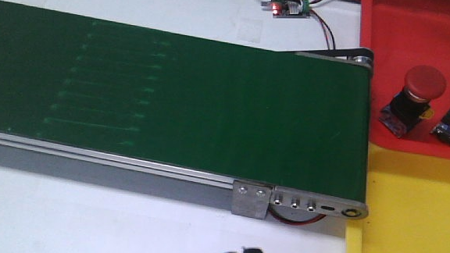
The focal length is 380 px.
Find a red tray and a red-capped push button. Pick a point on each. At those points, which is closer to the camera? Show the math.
Red tray: pixel (443, 33), depth: about 50.2 cm
Red-capped push button: pixel (424, 81), depth: about 36.4 cm
Compare the depths: 36.4 < 50.2
Closer to the camera: red-capped push button
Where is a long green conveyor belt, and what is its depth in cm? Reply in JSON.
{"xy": [191, 108], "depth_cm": 34.9}
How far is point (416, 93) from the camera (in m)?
0.361
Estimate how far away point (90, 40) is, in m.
0.378
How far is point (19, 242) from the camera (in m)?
0.355
